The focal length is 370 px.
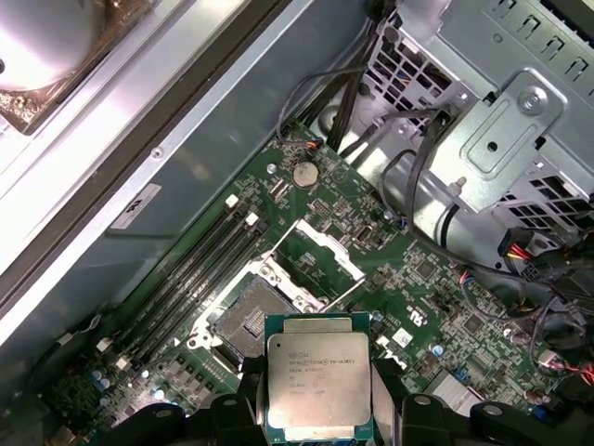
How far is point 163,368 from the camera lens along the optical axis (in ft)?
0.957

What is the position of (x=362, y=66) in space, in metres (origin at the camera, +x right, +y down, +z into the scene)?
(0.051, -0.125, 0.283)

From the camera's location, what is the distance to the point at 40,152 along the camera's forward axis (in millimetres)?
316

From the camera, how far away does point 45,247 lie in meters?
0.145

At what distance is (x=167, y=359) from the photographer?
29.2 centimetres

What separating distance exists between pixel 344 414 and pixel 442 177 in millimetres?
142

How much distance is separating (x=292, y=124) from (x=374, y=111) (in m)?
0.073

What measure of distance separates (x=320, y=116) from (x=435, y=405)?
25.6 cm

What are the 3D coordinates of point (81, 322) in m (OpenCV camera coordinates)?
(-0.156, 0.068, 0.262)

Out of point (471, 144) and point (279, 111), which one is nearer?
point (471, 144)

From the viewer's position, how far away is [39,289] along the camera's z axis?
0.146 meters

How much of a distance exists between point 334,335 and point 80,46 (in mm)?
320

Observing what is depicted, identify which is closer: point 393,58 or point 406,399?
point 406,399

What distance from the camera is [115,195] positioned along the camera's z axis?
147mm

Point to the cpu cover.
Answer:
[329,248]

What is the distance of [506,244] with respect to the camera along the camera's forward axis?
260mm

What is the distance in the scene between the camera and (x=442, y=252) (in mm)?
288

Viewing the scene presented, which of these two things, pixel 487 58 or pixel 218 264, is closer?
pixel 487 58
